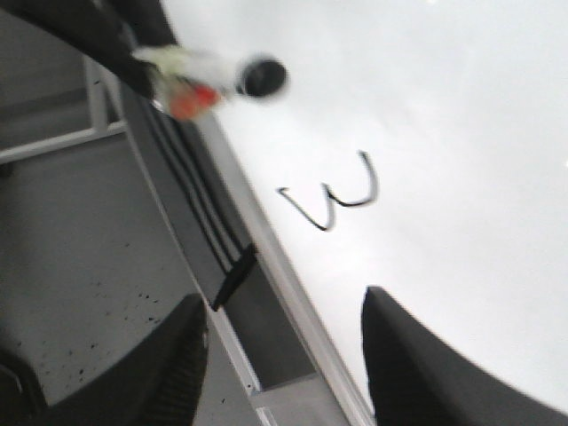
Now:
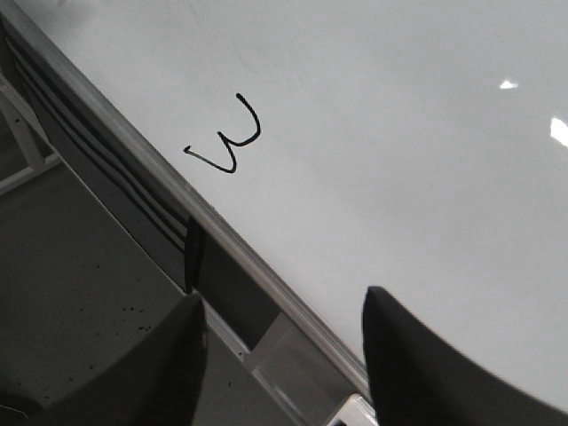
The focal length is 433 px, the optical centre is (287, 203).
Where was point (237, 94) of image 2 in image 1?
[361, 152]
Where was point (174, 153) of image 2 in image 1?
[266, 189]
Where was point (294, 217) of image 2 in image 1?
hidden
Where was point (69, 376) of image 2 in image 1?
[69, 346]
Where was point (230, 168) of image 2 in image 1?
[323, 224]
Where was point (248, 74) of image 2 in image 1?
[379, 133]
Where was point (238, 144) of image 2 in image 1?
[342, 203]
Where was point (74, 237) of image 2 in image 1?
[113, 209]
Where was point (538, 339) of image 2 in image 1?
out of view
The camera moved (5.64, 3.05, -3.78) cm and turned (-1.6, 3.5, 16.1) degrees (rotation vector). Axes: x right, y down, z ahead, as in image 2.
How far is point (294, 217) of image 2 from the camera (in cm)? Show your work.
Same point in image 1: hidden, so can't triangulate
Depth by eye ≈ 33.4 cm
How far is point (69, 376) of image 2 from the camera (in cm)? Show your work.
Same point in image 1: (69, 346)
Lens distortion: small
Without the rotation = (69, 346) rotated by (1.6, -3.5, -16.1) degrees = (86, 396)
Disparity in y = 396 - 376 = 20 px
Pixels from centre = 396 - 203 = 193 px
Depth = (focal length * move down - pixels from centre * move ahead) / disparity = (433 * 3.05 - 193 * (-3.78)) / 20 = (1320.65 - (-729.54)) / 20 = 2050.19 / 20 = 102.5 cm
